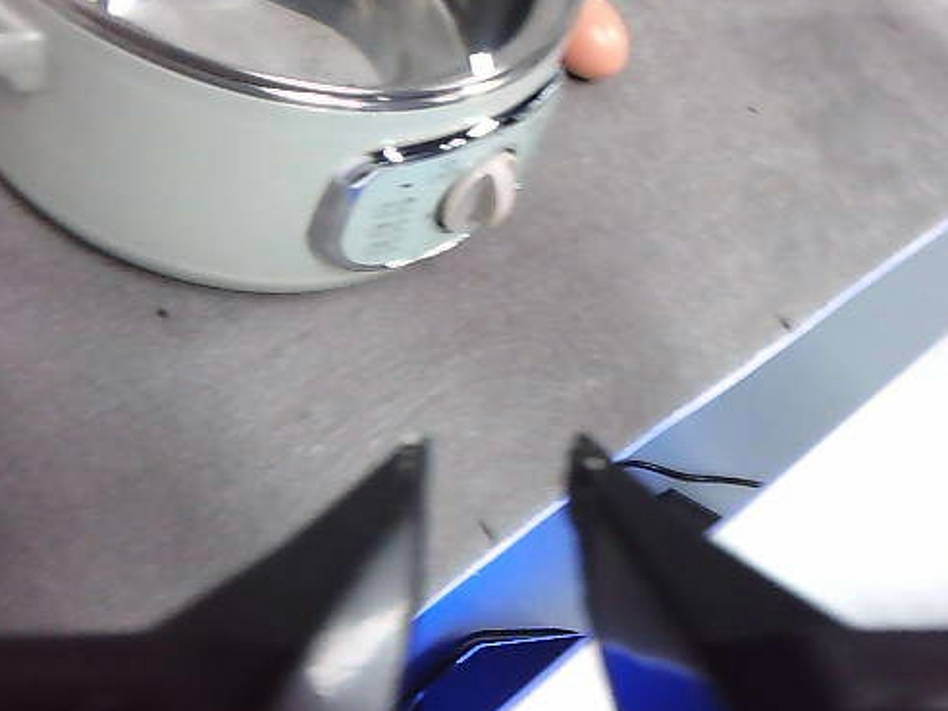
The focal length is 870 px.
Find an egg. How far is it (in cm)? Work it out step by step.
Pixel: (598, 45)
Edge pixels: (586, 78), (614, 8)
Apparent size = sqrt((614 - 586)^2 + (78 - 8)^2) = 75 px
Physical size ≈ 4.5 cm
Depth = focal length * physical size / apparent size = 870 * 4.5 / 75 = 52.2 cm
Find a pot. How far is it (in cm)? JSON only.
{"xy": [251, 51], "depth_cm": 43.1}
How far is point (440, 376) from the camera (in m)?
0.391
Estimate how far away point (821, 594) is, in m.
0.401
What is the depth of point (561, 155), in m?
0.486
